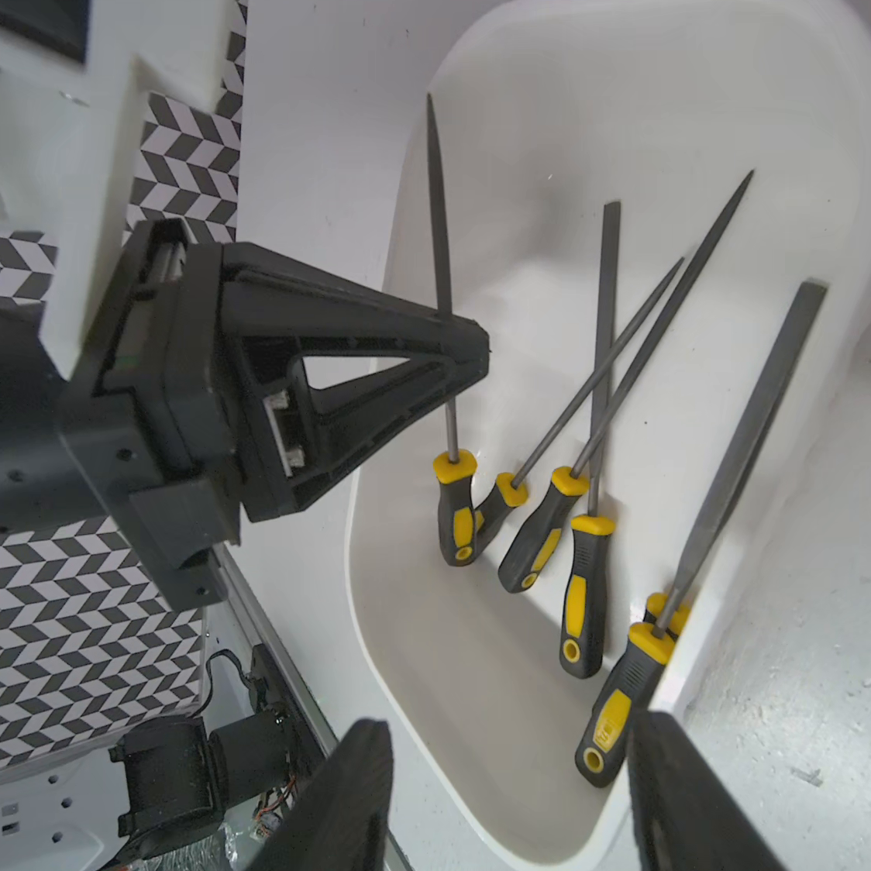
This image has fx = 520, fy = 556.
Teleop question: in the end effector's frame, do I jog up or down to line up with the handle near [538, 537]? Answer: down
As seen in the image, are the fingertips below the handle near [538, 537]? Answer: yes
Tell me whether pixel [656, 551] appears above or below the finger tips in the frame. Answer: above
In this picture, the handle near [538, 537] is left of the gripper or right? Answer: right
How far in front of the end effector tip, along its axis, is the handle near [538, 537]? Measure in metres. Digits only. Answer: 0.119
